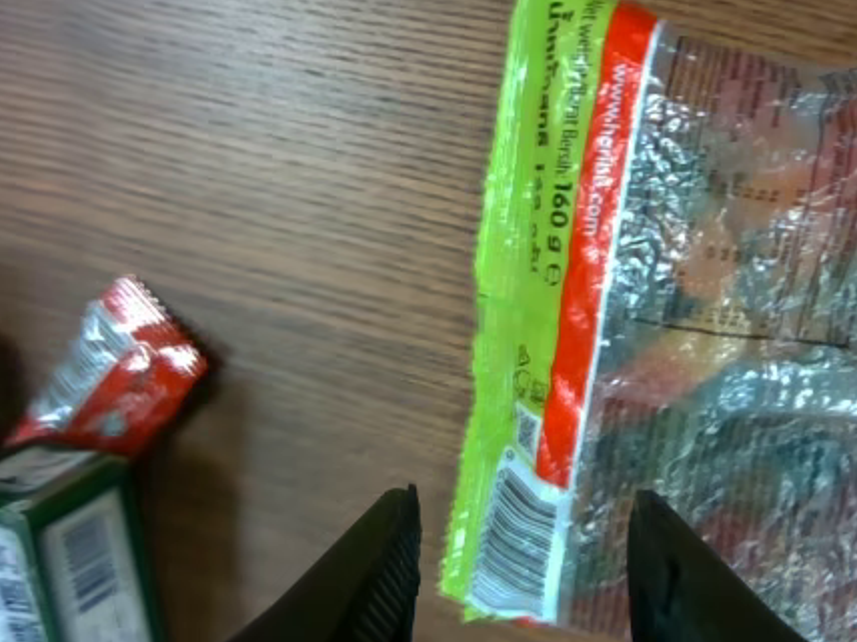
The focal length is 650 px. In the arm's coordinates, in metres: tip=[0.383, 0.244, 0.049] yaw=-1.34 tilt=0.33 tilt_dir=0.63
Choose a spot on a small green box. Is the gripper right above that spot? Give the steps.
Small green box: pixel (37, 511)
Spot straight below the gripper: (556, 396)
Gap right in the picture ≈ -0.110 m
Gap up in the picture ≈ -0.021 m
Picture right, in the arm's axes = (cos(yaw), sin(yaw)) = (cos(-1.34), sin(-1.34)) = (0.229, -0.973)
Picture up, in the arm's axes = (-sin(yaw), cos(yaw)) = (0.973, 0.229)
Move = gap right × picture right + gap up × picture up = -0.110 × (0.229, -0.973) + (-0.021) × (0.973, 0.229) = (-0.046, 0.102) m
Target = tip + move = (0.383, 0.244) + (-0.046, 0.102) = (0.337, 0.346) m
Length of the move = √((-0.046)² + 0.102²) = 0.112 m
Lined up (within 0.02 m)? 0.112 ≥ 0.02, so no
